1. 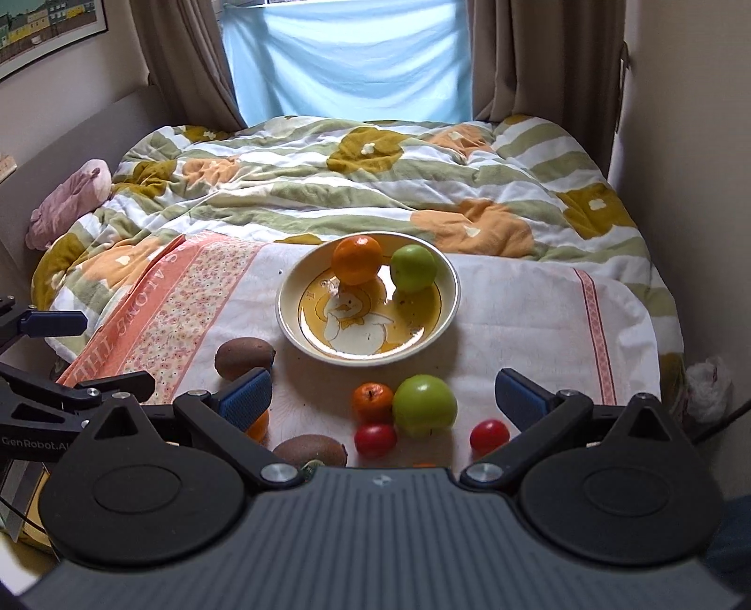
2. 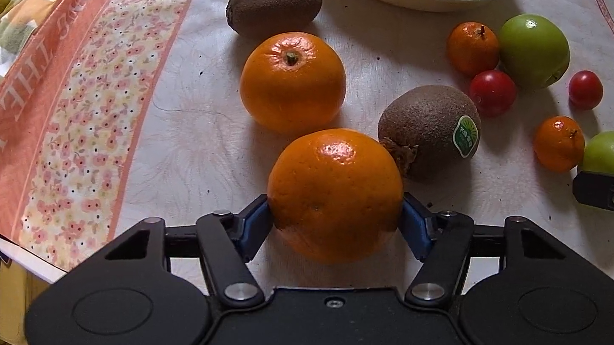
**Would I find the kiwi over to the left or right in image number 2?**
Right

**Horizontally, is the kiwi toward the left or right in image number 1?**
Left

